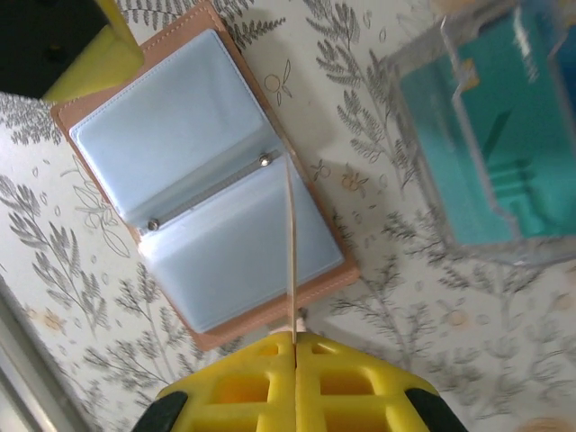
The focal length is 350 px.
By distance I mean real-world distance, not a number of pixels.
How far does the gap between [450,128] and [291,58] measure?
84 mm

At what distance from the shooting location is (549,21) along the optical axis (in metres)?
0.12

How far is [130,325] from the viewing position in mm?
214

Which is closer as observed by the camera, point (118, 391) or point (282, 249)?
point (282, 249)

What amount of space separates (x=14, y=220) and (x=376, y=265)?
21.4cm

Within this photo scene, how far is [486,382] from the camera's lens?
199 mm

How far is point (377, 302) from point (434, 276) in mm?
34

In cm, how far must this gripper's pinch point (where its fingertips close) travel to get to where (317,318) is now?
11.1

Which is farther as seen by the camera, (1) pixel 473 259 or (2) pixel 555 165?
(1) pixel 473 259

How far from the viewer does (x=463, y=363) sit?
0.20m

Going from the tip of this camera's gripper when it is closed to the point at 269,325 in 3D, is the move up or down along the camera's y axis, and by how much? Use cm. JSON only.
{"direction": "down", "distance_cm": 2.6}

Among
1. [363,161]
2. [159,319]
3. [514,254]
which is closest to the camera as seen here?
[514,254]

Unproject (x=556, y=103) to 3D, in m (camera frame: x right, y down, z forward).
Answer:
(0.096, -0.041, 0.126)

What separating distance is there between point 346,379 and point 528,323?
0.556 feet

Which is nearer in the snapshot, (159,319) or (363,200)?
(363,200)

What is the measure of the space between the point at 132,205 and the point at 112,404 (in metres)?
0.14

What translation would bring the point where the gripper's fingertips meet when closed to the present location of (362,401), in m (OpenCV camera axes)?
(0.011, -0.004, -0.034)

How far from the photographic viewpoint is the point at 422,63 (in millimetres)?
169

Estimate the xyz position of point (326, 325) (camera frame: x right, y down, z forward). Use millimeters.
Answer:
(20, 63, 201)

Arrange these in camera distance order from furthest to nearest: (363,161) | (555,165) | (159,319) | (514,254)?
(159,319) > (363,161) > (514,254) > (555,165)

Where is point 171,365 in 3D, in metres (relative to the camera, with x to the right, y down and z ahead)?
(-0.074, 0.093, 0.217)

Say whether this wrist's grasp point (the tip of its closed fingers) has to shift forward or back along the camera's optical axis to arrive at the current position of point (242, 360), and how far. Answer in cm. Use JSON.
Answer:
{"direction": "back", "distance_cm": 1.9}

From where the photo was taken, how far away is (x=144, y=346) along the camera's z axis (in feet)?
0.71

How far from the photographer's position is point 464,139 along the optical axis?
0.501 ft

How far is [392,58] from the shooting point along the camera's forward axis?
170mm

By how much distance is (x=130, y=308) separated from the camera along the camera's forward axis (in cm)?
21.2

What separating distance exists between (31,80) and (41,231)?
5.10 inches
